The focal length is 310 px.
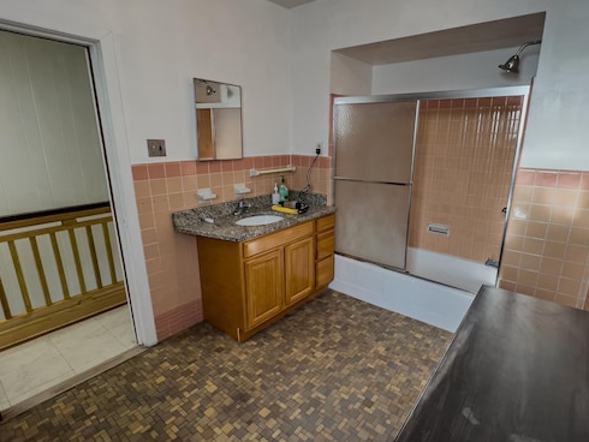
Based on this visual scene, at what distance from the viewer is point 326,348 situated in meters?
2.21

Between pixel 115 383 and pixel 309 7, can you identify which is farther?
pixel 309 7

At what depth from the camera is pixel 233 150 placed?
2521 mm

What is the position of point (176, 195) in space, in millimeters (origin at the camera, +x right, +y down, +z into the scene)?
(-808, -183, 2264)

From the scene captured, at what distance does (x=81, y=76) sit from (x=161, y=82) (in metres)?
1.05

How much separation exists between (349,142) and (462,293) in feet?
4.98

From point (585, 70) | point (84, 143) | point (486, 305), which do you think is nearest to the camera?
point (486, 305)

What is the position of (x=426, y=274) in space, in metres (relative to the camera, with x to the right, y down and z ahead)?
(1.33, 0.53, 3.00)

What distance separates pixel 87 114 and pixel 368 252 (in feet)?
8.63

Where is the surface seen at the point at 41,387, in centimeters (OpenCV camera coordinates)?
(-149, 99, 204)

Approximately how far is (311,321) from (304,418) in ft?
2.95

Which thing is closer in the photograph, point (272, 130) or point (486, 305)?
point (486, 305)

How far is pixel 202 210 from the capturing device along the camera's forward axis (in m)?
2.41

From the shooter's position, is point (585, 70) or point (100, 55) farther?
point (100, 55)

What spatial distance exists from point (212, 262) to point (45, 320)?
56.1 inches

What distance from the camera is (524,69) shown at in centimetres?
225

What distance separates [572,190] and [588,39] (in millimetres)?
800

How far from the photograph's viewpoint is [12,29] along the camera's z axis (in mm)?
1623

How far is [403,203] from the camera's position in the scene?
8.07 feet

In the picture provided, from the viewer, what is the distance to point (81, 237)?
2.80 meters

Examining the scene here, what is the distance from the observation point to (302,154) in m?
2.96

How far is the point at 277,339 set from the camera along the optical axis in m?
2.34

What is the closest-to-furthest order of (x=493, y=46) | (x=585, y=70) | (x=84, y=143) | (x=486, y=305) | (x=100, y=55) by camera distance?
(x=486, y=305)
(x=585, y=70)
(x=100, y=55)
(x=493, y=46)
(x=84, y=143)
